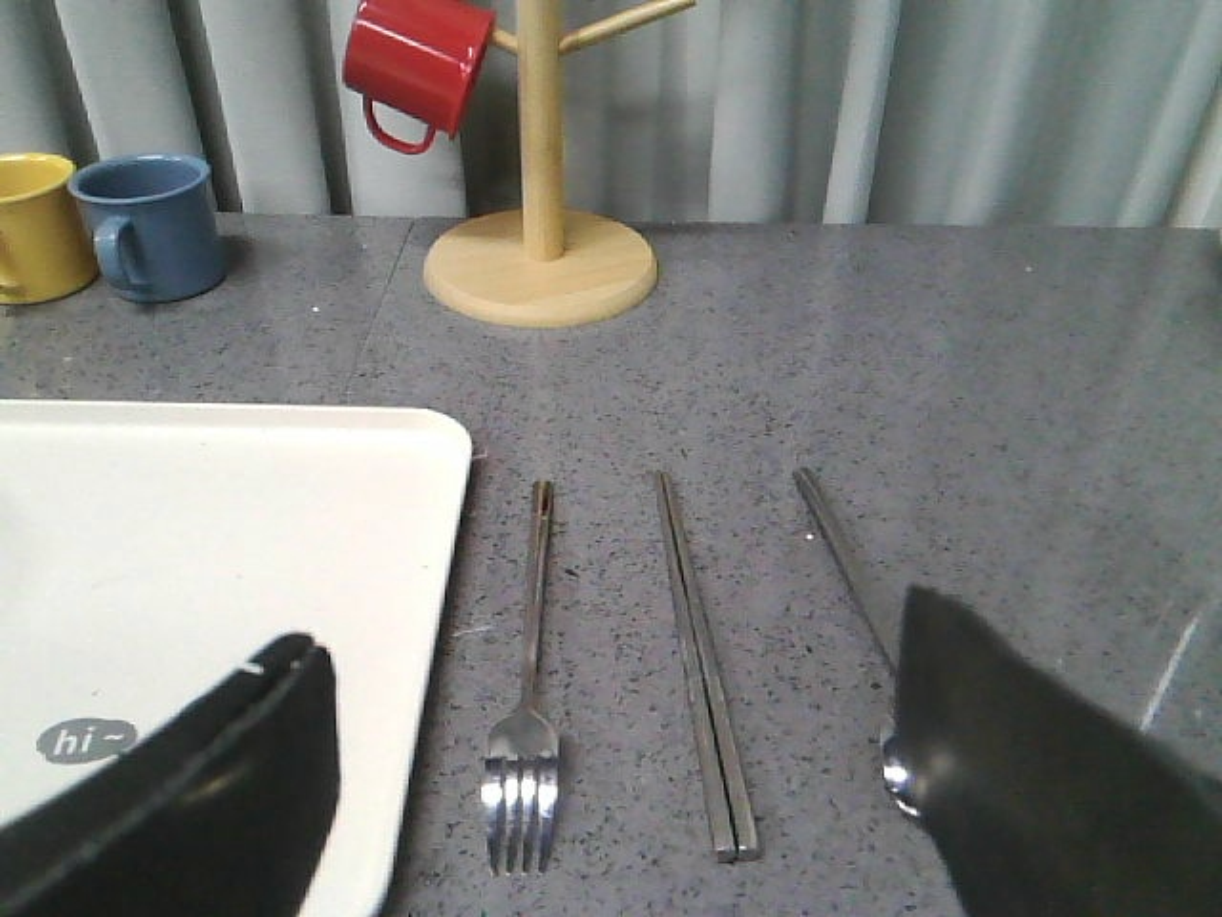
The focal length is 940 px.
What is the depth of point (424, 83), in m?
0.519
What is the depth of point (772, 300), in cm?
58.6
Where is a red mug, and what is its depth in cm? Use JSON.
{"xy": [413, 58], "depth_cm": 51.3}
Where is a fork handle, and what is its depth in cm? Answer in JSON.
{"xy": [541, 495], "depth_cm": 42.5}
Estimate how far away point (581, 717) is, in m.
0.332
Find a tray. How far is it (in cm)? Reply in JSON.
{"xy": [176, 535], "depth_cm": 39.9}
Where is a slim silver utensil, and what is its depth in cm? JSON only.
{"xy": [728, 803], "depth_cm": 30.5}
